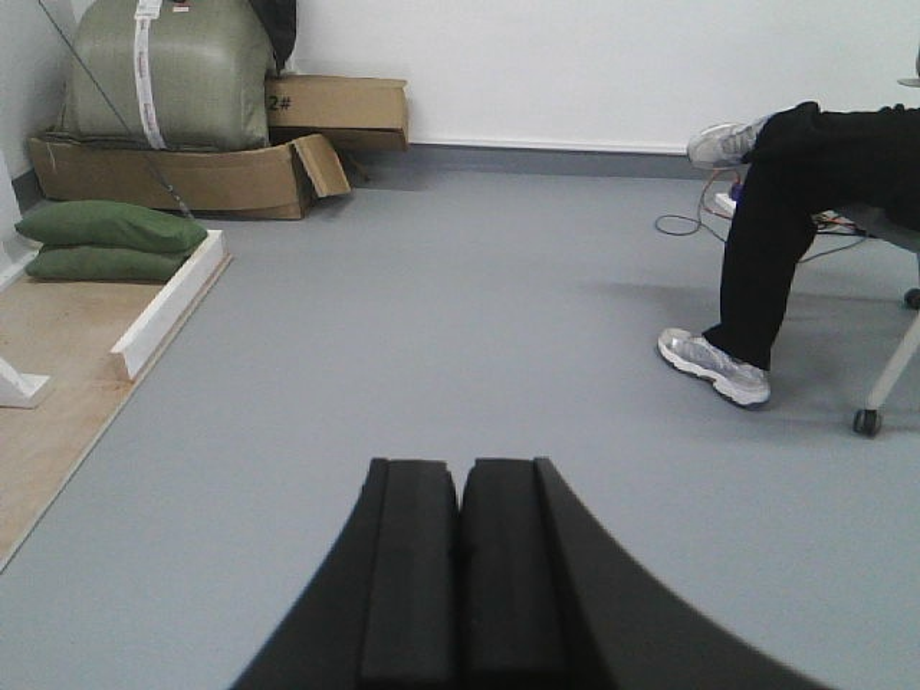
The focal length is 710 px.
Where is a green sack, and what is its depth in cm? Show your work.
Location: (109, 223)
Edge pixels: (110, 244), (113, 201)
Size in the image = √((113 - 110)² + (244 - 201)²) = 43 px
Real size ≈ 12.3 cm
Depth = focal length · real size / size in the image = 710 · 12.3 / 43 = 203.1 cm
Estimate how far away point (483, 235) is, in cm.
241.1
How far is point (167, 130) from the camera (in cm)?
226.9
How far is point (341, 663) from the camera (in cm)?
8.1
